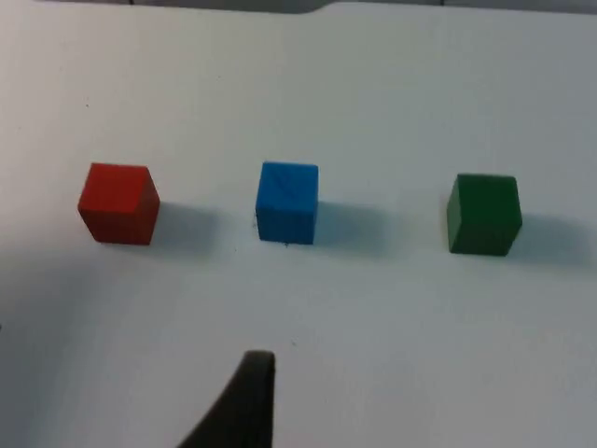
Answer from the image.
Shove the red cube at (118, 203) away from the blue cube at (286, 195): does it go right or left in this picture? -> Left.
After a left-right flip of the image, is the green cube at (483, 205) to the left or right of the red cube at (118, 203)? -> Left.
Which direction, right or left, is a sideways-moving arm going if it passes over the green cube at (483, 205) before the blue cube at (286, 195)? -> Left.
